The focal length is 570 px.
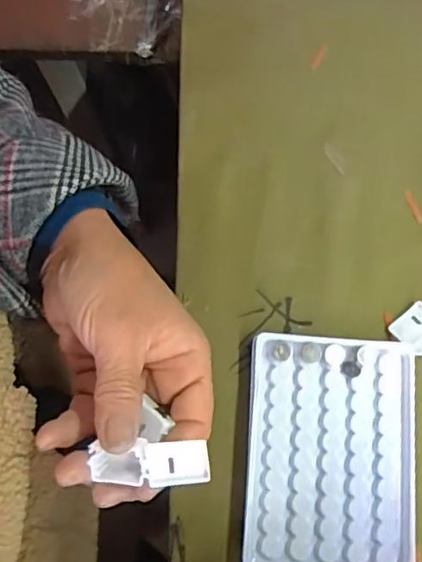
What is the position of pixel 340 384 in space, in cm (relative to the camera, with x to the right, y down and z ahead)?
(7.7, 6.1, 33.7)

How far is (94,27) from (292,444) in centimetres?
35.3

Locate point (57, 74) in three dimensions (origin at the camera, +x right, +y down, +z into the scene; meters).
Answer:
(-0.166, -0.224, 0.610)

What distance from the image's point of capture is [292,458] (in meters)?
0.330

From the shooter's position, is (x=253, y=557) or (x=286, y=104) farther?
(x=286, y=104)

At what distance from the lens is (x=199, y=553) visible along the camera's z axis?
335mm

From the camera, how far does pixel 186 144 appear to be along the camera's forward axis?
0.392m

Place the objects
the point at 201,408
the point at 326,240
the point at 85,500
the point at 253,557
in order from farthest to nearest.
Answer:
the point at 85,500, the point at 326,240, the point at 253,557, the point at 201,408

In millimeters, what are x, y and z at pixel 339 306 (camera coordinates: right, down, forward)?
(82, 16, 361)

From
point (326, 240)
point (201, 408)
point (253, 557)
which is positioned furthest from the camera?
point (326, 240)

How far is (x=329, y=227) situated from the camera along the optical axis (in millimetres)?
372

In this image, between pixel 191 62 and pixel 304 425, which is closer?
pixel 304 425

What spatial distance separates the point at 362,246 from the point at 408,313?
0.052 m

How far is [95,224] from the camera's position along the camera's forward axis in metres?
0.306

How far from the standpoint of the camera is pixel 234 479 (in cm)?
34.3

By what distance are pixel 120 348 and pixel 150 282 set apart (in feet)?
0.131

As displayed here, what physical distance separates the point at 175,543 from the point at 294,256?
187 mm

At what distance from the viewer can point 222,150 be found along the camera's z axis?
1.276ft

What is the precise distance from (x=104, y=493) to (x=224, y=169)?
21.9 cm

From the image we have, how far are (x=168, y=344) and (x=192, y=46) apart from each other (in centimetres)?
23.2

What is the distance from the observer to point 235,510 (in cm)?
33.9

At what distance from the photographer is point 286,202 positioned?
377 mm

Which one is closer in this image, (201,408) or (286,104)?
(201,408)
